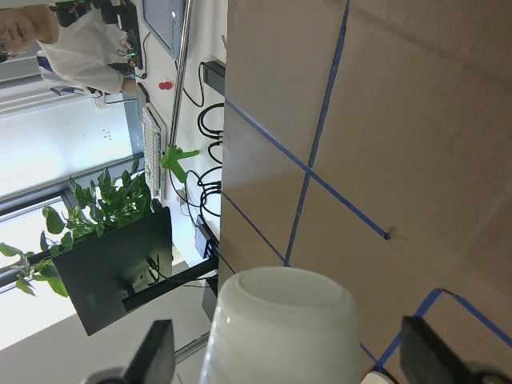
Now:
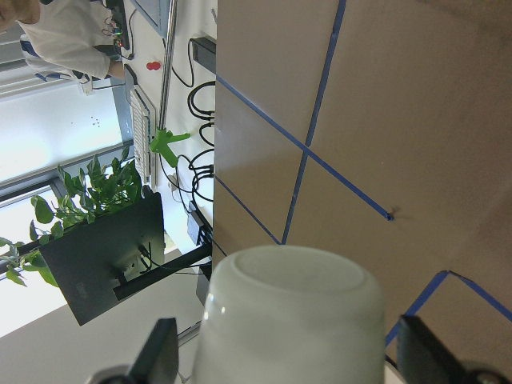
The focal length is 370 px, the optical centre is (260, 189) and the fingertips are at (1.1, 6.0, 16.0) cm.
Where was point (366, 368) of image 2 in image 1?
[344, 370]
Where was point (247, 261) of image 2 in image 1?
[249, 280]
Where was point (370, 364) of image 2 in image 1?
[346, 366]
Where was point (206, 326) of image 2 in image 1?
[215, 332]
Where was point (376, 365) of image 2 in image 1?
[351, 367]
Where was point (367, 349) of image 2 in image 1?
[345, 353]
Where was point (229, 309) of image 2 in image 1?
[233, 319]
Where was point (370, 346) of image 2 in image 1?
[348, 351]
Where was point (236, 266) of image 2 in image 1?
[239, 284]
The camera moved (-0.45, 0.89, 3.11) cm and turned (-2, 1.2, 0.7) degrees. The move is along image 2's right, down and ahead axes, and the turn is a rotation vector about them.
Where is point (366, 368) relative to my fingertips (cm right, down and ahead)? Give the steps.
Same point in image 1: (344, 370)
Lens distortion: small
Without the rotation = (344, 370) rotated by (2, -1.2, -0.7) degrees = (337, 353)
Shift in x = 337 − 366 = -29 px
Pixels from centre = 337 − 260 = 77 px
Depth = (focal length × move right − pixels from centre × move ahead) ÷ shift = (370 × (-0.45) − 77 × 3.11) ÷ (-29) = (-166.5 − 239.47) ÷ (-29) = -405.97 ÷ (-29) = 14.0 cm
Right of the camera = (x − centre x) × depth ÷ focal length = (366 − 260) × 14.0 ÷ 370 = 4.0 cm
Down from the camera = (y − centre y) × depth ÷ focal length = (368 − 189) × 14.0 ÷ 370 = 6.8 cm
From the fingertips = (right, down, depth) − fingertips = (4.0, 6.8, 14.0) − (1.1, 6.0, 16.0) = (2.9, 0.8, -2.0) cm
Is that point where the fingertips would close? maybe
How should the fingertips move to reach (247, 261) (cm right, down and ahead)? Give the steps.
Same point in image 1: (249, 280)
Lens distortion: small
Without the rotation = (249, 280) rotated by (2, -1.2, -0.7) degrees = (242, 267)
Shift in y = 267 − 261 = 6 px, too small to triangulate
Depth ≈ 14.0 cm
Right of the camera = (x − centre x) × depth ÷ focal length = (247 − 260) × 14.0 ÷ 370 = -0.5 cm
Down from the camera = (y − centre y) × depth ÷ focal length = (261 − 189) × 14.0 ÷ 370 = 2.7 cm
From the fingertips = (right, down, depth) − fingertips = (-0.5, 2.7, 14.0) − (1.1, 6.0, 16.0) = (-1.6, -3.3, -2.0) cm
Is that point where the fingertips would close? no
